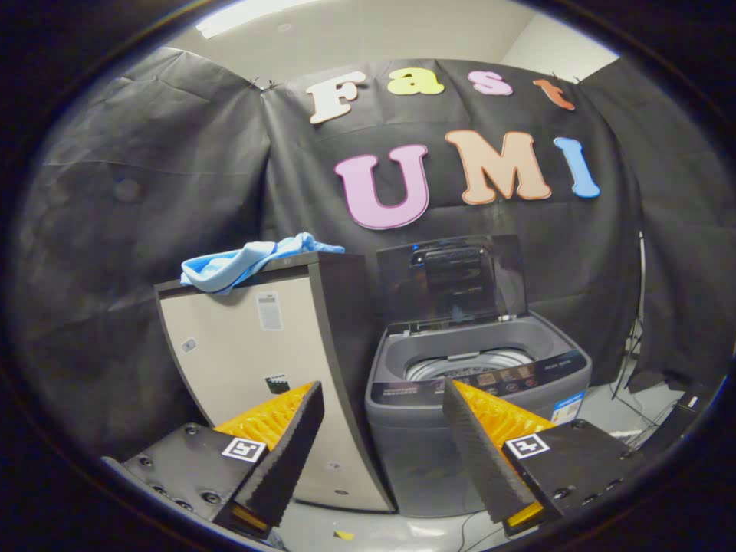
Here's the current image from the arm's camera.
Going by depth from the camera, is the drum at pixel (467, 364) the nearer one relative to the washing machine at pixel (425, 441)?
No.
Calculate the distance from the point at (280, 458) to the drum at pixel (467, 364). Answer in cm. Round it. Digits only.
53
How far is the washing machine at pixel (425, 441) from the point at (572, 258), in cm? Round it. Digits only.
96
Between the tall beige cabinet at pixel (252, 360) and the point at (414, 337), what's closest to the camera?
tall beige cabinet at pixel (252, 360)
What's the camera's distance to the point at (280, 458), in cm? Round it. Digits only.
6
Is the point at (294, 356) located more distant from the camera compared to the point at (464, 114)?
No.
